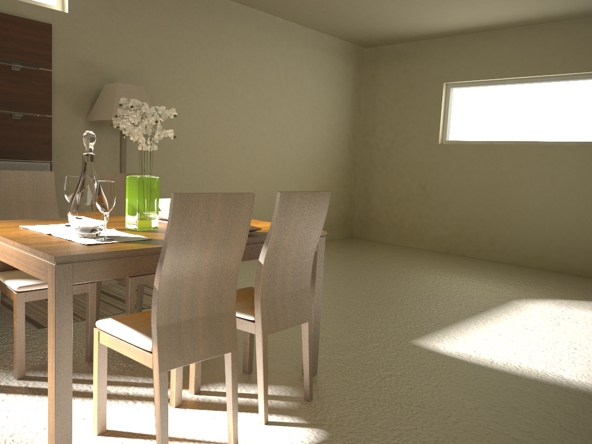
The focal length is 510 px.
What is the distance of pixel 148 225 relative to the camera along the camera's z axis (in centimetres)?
239

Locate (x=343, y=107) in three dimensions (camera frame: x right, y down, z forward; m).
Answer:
(0.71, -1.73, 7.75)

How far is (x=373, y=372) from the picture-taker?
2.87 meters

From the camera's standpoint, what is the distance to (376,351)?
321 centimetres

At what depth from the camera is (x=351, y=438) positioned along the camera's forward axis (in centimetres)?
216

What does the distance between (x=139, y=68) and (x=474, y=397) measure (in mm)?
4391

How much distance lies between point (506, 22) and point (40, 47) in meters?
5.22

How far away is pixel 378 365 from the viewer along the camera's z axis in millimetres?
2972

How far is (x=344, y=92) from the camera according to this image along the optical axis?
7731 mm

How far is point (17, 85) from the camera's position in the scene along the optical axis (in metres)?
4.39

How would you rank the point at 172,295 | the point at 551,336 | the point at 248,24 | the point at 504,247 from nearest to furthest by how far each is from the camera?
the point at 172,295 < the point at 551,336 < the point at 248,24 < the point at 504,247

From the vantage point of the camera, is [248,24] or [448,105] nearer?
[248,24]

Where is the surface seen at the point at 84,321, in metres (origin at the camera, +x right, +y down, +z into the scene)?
(-1.44, 0.67, 3.49)

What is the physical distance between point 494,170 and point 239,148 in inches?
131

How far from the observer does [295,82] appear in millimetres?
6938

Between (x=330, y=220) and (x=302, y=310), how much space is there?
17.9 feet

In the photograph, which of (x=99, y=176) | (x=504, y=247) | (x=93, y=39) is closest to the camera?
(x=99, y=176)

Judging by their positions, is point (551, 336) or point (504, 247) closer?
point (551, 336)

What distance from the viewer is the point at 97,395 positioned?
6.74 feet

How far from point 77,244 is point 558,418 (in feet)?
7.51

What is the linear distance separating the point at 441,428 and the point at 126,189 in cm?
180

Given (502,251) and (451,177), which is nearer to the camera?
(502,251)

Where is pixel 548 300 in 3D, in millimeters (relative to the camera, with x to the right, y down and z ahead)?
(2357, 732, 4788)
